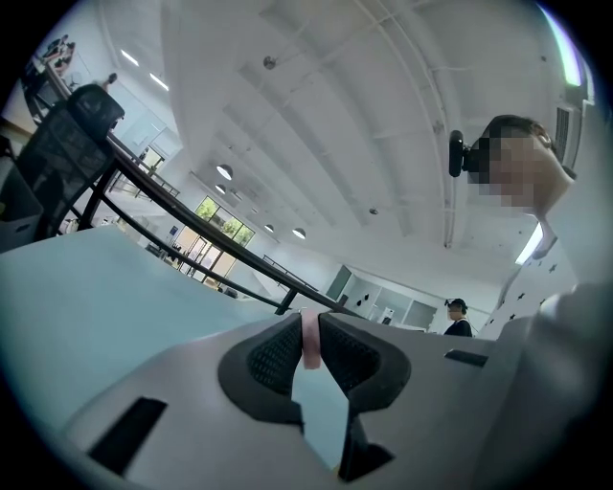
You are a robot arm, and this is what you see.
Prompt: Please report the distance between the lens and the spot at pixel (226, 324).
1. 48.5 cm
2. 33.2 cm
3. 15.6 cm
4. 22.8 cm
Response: 1.

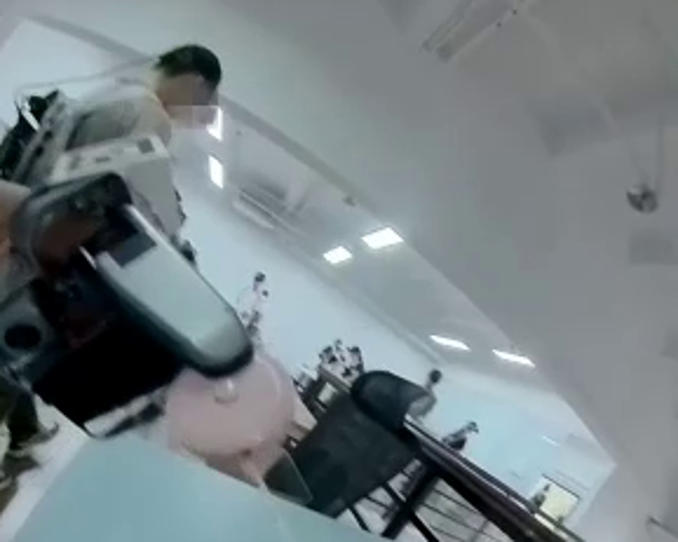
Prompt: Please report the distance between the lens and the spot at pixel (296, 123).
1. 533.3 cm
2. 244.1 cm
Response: 2.

